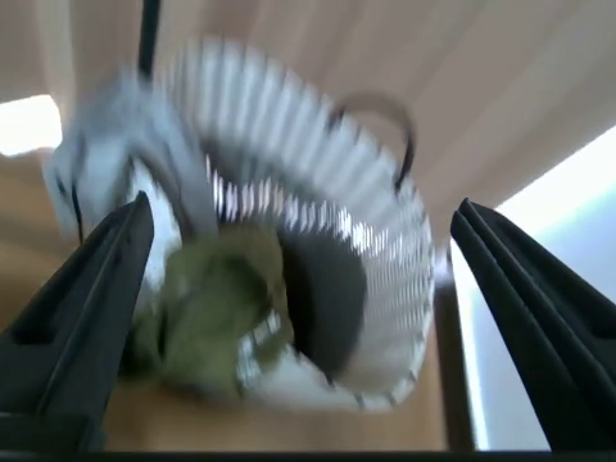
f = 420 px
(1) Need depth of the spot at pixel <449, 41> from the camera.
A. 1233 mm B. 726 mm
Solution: B
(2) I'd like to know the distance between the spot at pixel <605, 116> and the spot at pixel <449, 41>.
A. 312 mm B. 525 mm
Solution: A
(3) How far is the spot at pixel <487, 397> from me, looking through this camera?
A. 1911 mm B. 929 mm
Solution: B
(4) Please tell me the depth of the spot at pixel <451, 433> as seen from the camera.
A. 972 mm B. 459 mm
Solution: A
